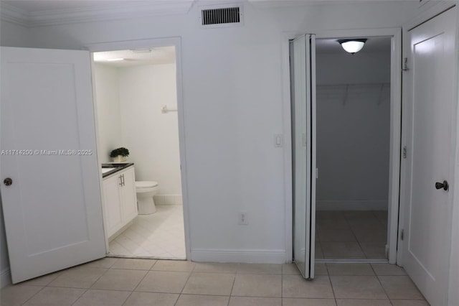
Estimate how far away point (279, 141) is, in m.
3.00
